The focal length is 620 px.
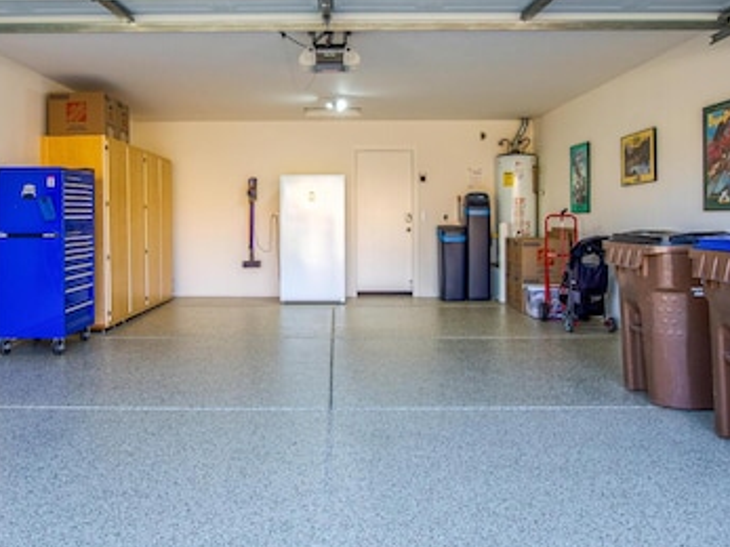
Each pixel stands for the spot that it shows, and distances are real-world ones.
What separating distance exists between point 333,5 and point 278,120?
15.5 feet

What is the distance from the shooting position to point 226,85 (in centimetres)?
595

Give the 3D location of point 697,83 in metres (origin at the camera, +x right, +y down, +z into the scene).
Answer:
(2.47, -1.44, 4.64)

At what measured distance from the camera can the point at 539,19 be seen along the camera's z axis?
3.96 meters

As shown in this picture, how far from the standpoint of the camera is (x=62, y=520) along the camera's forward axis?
2.32 metres

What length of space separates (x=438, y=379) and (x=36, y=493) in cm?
262

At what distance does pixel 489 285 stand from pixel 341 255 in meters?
2.01

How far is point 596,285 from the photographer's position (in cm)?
640

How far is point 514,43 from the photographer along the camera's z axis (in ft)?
15.2

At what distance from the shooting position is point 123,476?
2718 millimetres

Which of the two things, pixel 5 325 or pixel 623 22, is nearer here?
pixel 623 22

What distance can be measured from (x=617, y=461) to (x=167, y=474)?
203cm

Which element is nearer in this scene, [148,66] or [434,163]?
[148,66]

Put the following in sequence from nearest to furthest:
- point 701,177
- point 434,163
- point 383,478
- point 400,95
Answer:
1. point 383,478
2. point 701,177
3. point 400,95
4. point 434,163

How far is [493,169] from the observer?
8551 mm

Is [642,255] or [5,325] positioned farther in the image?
[5,325]

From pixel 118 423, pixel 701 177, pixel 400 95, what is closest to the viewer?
pixel 118 423

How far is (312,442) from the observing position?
3.16 metres

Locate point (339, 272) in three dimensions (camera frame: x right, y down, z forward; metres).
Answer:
(-0.35, -0.04, 8.09)

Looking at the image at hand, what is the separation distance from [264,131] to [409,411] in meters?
5.65

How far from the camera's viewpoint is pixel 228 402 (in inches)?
150

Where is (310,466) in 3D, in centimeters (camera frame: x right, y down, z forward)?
(-26, 86, 287)

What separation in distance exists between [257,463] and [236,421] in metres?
0.62
